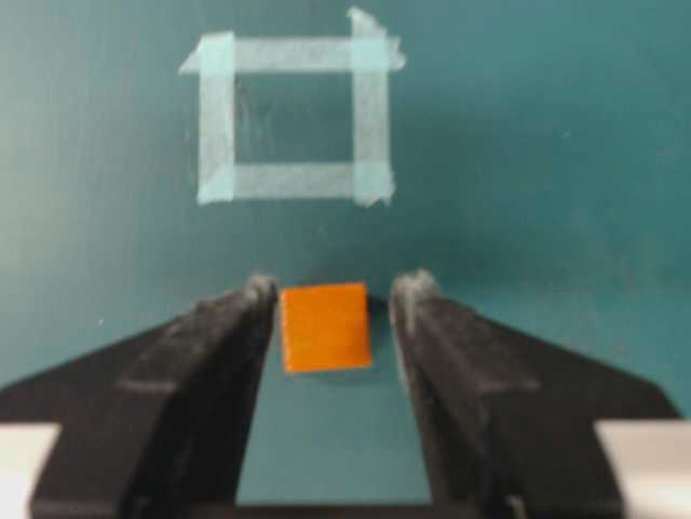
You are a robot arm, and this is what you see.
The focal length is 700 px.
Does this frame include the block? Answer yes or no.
Yes

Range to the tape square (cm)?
24.3

